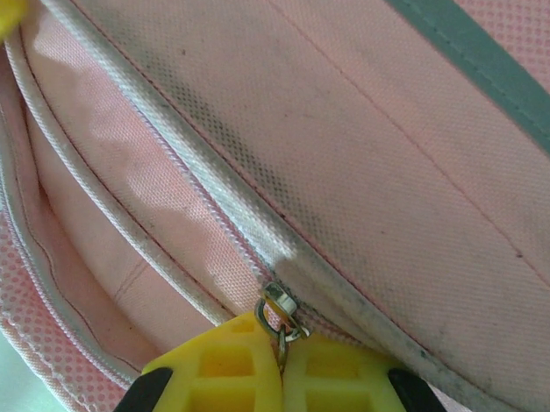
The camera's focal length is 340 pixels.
### The backpack at (x=391, y=173) and pixel (x=221, y=403): distance?
1) 5.7 cm 2) 25.4 cm 3) 12.0 cm
1

### i need the depth for pixel (x=165, y=241)
1) 3.4 cm 2) 9.8 cm 3) 16.8 cm 4) 5.8 cm
2

### What is the direct line distance between pixel (x=272, y=181) and pixel (x=346, y=309)?
1) 5.1 cm 2) 3.0 cm
2

### Distance between pixel (x=206, y=239) and pixel (x=207, y=79) please
1) 8.6 cm 2) 17.9 cm 3) 37.2 cm 4) 4.1 cm
4

### Determine whether pixel (x=84, y=351) is positioned farther from the camera than pixel (x=221, y=403).
1) Yes 2) No
1

